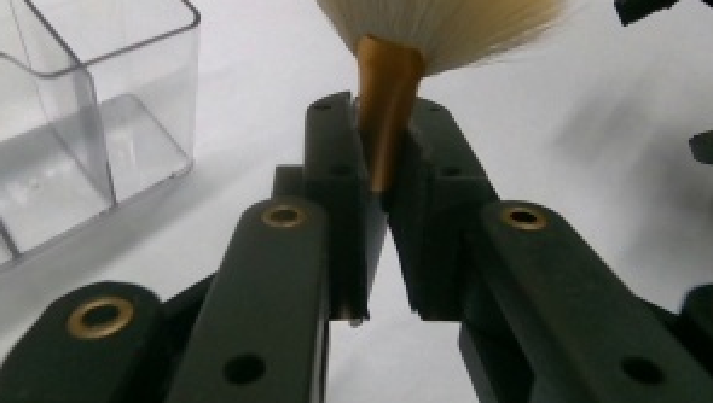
So how far away from us is the spot at pixel <467, 83> in this picture?
Answer:
33.5cm
Need depth of the makeup brush at <412, 32> from the camera.
Answer:
8.9cm
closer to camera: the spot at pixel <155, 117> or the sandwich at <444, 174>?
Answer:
can't see any sandwich
Estimate how far from the lens the spot at pixel <472, 136> is.
Answer:
30.9cm
